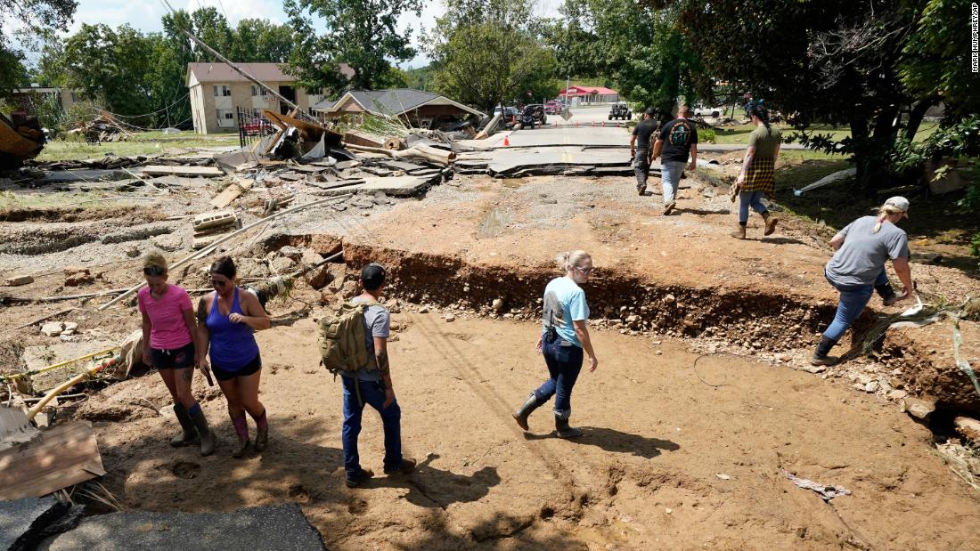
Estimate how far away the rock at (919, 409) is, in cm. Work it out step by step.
Edges: (903, 400), (935, 409)
Real span ≈ 28.1 cm
Span in pixels = √((935 − 903)² + (409 − 400)²) = 33 px
Focal length ≈ 570 px
Depth = focal length × real span ÷ span in pixels = 570 × 28.1 ÷ 33 = 485.4 cm
